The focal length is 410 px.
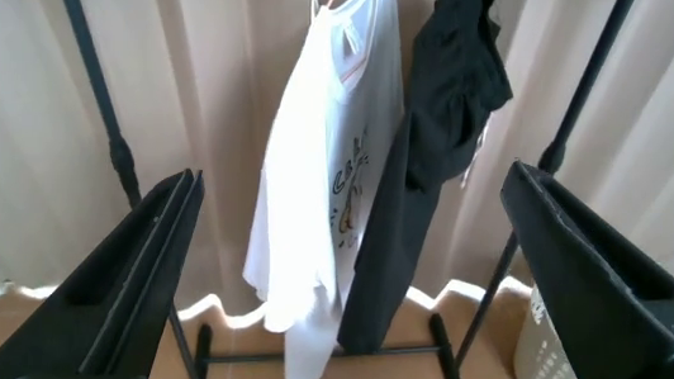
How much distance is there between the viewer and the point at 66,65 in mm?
793

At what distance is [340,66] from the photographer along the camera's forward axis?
50.9 cm

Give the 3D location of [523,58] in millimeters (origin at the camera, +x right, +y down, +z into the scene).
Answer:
(386, -269, 863)

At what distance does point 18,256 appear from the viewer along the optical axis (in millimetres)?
1194

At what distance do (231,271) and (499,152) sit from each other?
32.16 inches

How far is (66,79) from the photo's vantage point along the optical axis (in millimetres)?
812

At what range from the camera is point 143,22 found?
72.8cm

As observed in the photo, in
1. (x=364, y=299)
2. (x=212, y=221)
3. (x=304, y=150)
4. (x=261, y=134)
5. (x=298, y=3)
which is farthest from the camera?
(x=212, y=221)

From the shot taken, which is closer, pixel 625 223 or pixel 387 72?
pixel 387 72

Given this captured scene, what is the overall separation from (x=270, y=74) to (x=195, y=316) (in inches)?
37.17

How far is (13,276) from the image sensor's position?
4.141ft

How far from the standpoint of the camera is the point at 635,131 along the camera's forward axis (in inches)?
39.15

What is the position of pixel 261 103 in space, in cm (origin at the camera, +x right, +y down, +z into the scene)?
(-15.4, -17.9, 85.3)

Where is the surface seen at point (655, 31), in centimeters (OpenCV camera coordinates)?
(62.5, -31.1, 82.8)

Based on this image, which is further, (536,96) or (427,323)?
(427,323)

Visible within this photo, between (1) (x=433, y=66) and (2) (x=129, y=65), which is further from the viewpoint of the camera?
(2) (x=129, y=65)

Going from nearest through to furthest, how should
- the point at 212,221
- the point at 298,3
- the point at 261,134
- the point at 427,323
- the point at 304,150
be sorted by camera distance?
1. the point at 304,150
2. the point at 298,3
3. the point at 261,134
4. the point at 212,221
5. the point at 427,323

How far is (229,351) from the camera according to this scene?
1.316 meters

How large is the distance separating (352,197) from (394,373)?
76.5 centimetres

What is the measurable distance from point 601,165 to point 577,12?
43.0 centimetres

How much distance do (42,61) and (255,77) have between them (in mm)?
418

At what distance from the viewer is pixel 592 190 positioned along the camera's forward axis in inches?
44.18

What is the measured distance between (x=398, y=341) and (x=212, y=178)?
776 millimetres
